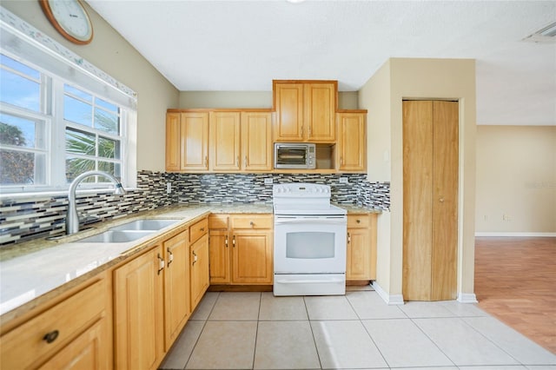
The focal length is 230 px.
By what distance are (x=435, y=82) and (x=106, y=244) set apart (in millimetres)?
2940

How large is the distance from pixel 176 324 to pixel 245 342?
514 millimetres

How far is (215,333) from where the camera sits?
1797mm

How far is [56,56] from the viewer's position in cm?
138

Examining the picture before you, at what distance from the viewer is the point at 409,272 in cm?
227

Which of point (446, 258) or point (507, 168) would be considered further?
point (507, 168)

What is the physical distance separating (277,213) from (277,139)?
93cm

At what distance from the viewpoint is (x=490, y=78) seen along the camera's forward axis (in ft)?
8.75

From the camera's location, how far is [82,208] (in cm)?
158

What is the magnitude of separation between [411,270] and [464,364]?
0.84 meters

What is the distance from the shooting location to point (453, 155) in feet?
7.41

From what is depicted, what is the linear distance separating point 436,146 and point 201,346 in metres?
2.69

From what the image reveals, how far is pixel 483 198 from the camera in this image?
4.76 metres

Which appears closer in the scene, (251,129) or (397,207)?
(397,207)

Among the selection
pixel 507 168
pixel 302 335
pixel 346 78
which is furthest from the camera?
pixel 507 168

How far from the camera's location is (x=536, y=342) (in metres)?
1.70

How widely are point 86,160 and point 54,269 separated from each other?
120cm

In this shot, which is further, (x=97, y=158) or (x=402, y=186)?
(x=402, y=186)

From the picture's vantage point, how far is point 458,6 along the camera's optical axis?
5.12ft

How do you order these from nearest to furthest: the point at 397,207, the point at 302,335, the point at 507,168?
the point at 302,335 < the point at 397,207 < the point at 507,168

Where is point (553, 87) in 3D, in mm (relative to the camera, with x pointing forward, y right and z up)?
(2934, 3536, 1253)

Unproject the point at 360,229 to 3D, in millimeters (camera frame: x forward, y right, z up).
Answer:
(2533, 918, -495)

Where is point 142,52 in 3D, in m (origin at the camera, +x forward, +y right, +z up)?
(2.14, -1.27, 1.24)
